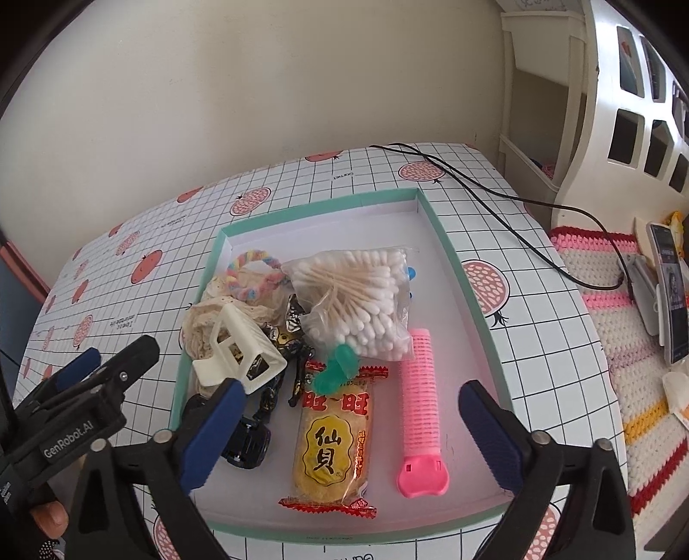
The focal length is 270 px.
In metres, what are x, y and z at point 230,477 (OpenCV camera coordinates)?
(-0.087, 0.127, 0.149)

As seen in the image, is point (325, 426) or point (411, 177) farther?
point (411, 177)

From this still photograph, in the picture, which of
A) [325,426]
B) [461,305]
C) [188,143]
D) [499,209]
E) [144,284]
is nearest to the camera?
[325,426]

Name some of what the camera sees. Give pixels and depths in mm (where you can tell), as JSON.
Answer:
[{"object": "rainbow hair tie", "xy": [252, 276]}, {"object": "shallow teal-rimmed box", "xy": [457, 263], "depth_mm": 195}, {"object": "phone", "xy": [668, 293]}, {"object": "black cable", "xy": [495, 194]}, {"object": "yellow rice-cracker packet", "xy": [332, 452], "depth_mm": 131}, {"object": "pink hair roller", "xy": [420, 401], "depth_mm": 142}]

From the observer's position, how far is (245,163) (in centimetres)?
47.0

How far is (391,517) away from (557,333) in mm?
191

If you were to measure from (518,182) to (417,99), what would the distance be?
0.24 metres

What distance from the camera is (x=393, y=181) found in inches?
12.86

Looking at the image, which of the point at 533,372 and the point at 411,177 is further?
the point at 411,177

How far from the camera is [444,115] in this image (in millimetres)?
385

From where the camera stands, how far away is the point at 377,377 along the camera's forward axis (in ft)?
0.56

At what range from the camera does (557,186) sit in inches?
10.24

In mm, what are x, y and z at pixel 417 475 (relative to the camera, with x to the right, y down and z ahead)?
(36, 91, 116)

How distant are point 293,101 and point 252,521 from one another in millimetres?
577

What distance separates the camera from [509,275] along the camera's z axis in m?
0.21

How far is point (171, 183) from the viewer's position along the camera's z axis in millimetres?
480

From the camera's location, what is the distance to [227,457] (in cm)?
13.5

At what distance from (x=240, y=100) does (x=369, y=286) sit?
1.585 ft
